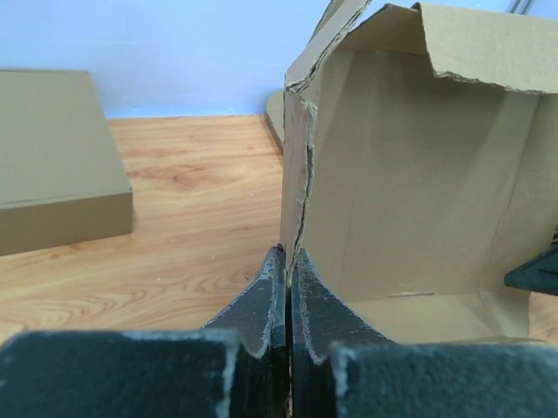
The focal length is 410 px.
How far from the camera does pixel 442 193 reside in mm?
386

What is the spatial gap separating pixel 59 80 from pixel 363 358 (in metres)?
0.602

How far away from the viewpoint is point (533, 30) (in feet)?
0.941

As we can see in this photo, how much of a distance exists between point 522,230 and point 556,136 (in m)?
0.101

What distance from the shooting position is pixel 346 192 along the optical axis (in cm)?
35.8

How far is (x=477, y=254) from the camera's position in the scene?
435 millimetres

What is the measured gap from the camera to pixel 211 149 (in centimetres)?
60.6

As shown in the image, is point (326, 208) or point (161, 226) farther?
point (161, 226)

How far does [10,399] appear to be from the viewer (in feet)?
0.102

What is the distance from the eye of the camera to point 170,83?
2.076ft

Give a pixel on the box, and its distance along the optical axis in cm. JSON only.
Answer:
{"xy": [443, 195], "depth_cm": 38.8}

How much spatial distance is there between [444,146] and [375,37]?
0.417 feet

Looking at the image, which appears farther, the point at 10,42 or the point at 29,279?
the point at 10,42

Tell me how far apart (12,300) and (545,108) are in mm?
507

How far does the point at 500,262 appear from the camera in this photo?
0.436m

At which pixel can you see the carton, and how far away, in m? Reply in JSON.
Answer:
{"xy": [8, 147], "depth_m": 0.415}

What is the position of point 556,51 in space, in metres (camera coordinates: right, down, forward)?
(0.201, -0.114, 0.284)

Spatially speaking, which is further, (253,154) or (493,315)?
(253,154)

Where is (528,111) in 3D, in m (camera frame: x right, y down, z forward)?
(0.228, -0.089, 0.363)
